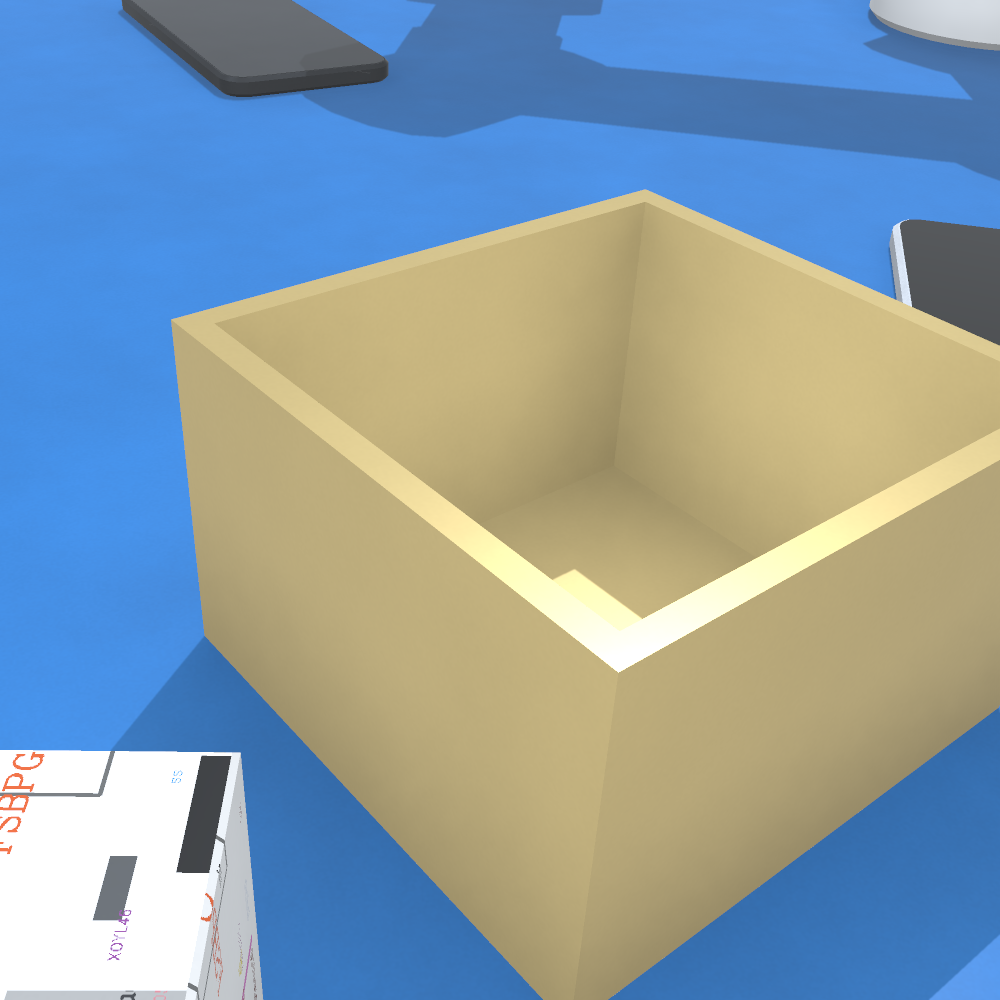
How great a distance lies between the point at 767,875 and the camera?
0.679ft

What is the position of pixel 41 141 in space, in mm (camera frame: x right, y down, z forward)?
(-171, -133, 474)

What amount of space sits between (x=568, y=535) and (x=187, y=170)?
0.252 m

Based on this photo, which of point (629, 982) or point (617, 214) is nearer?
point (629, 982)

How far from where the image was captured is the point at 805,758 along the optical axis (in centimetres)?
19.4

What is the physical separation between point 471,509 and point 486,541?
112 millimetres

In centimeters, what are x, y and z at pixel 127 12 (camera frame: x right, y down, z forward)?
(-18.2, -23.8, 62.3)

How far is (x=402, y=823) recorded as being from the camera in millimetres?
206

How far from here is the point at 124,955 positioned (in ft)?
0.399

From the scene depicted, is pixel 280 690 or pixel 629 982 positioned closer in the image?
pixel 629 982

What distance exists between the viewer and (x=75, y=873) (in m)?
0.129

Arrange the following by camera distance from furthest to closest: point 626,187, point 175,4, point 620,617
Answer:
point 175,4 → point 626,187 → point 620,617

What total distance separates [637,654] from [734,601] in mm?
17

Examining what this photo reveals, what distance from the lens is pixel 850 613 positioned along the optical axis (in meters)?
0.179

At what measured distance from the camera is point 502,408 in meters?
0.268

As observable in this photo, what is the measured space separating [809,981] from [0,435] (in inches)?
8.69

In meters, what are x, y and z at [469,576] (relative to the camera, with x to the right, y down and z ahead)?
(-0.004, 0.010, 0.164)

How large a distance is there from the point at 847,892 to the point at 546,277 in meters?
0.129

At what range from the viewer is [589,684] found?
0.151 m

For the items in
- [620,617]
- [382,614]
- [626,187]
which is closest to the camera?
[382,614]

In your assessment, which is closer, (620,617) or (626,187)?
(620,617)

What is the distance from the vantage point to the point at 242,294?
0.377 meters

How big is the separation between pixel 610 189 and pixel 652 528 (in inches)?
8.49
